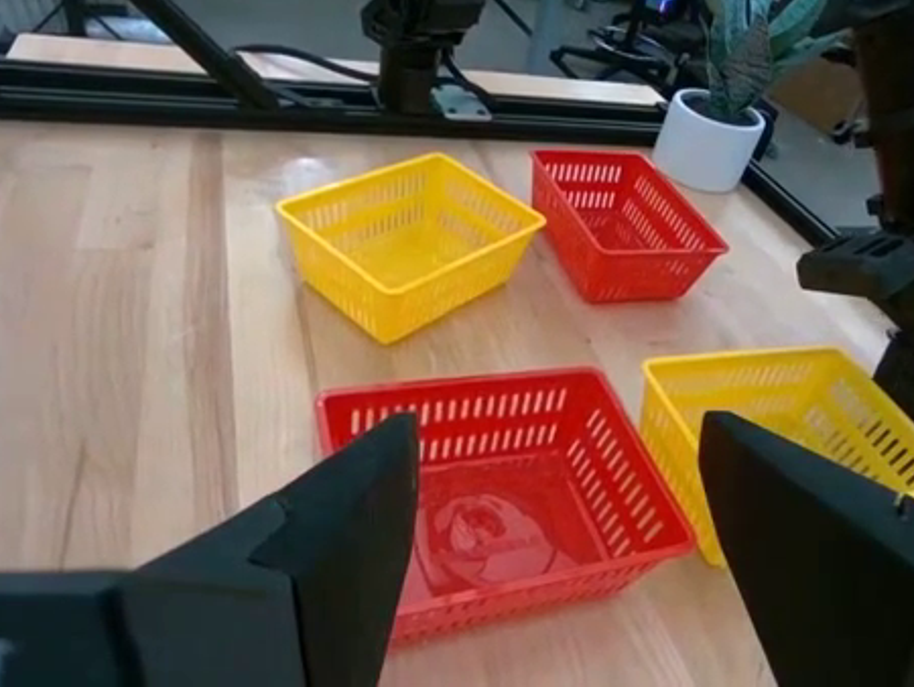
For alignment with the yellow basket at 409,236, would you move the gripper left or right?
left

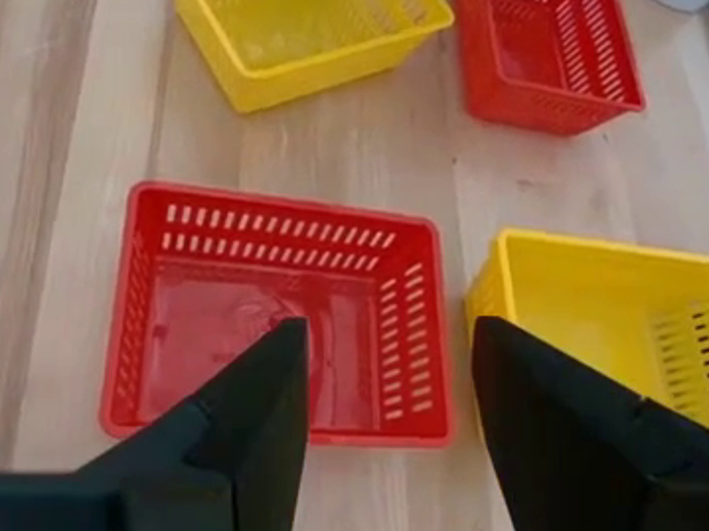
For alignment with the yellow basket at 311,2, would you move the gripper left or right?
left

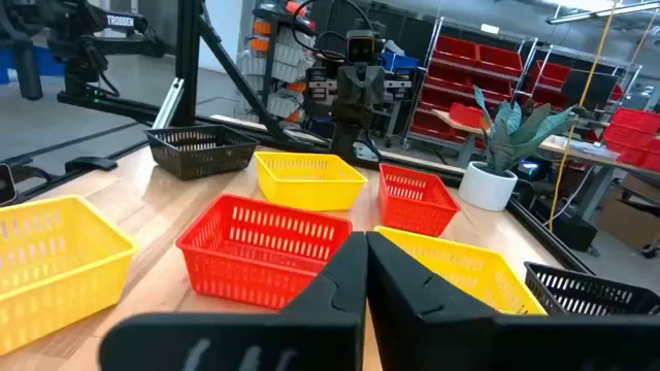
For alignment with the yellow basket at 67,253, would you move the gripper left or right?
left

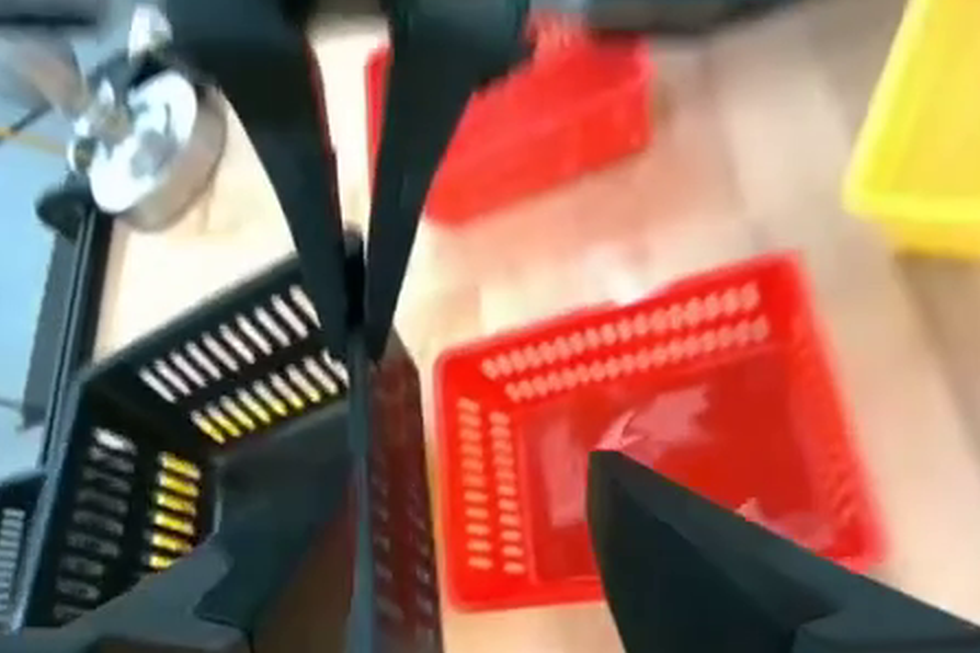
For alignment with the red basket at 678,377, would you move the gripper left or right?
right

